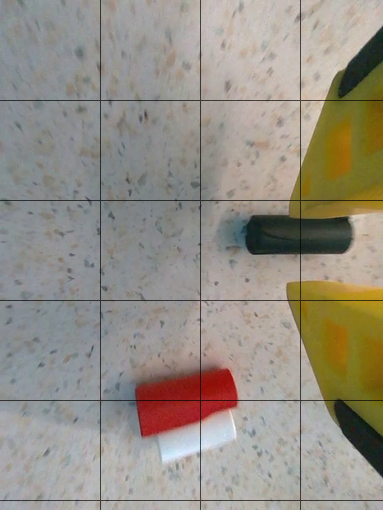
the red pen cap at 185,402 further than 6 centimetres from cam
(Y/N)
Y
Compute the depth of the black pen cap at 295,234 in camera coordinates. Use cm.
11.4
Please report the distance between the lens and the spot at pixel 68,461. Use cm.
12.5
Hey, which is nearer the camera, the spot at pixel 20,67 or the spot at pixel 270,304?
spot at pixel 20,67
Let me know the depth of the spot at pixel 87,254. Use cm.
11.0
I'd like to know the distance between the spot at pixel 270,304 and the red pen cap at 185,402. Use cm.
5.1
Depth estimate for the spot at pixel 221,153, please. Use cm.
11.3
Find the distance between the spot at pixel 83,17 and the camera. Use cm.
9.6
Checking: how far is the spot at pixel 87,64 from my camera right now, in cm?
9.9
